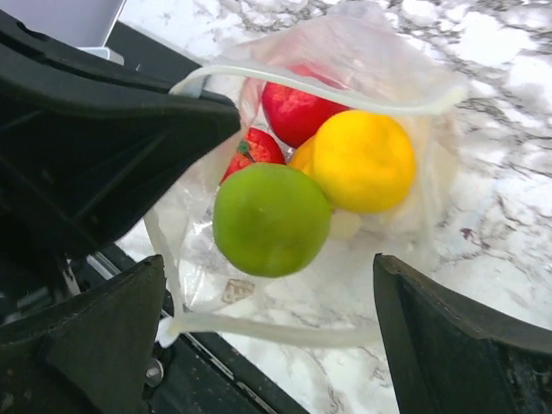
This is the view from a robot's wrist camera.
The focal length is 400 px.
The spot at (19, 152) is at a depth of 113 mm.
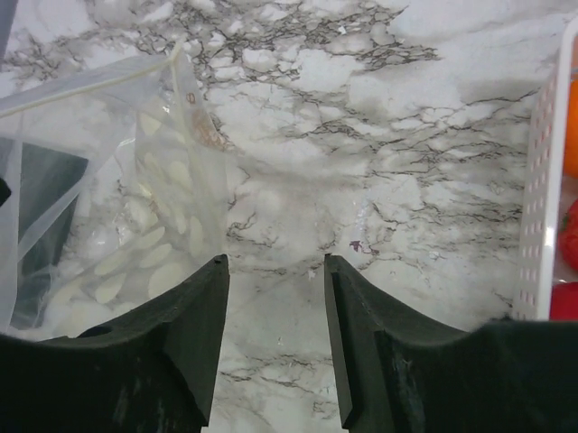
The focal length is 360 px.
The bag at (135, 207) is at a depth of 375 mm.
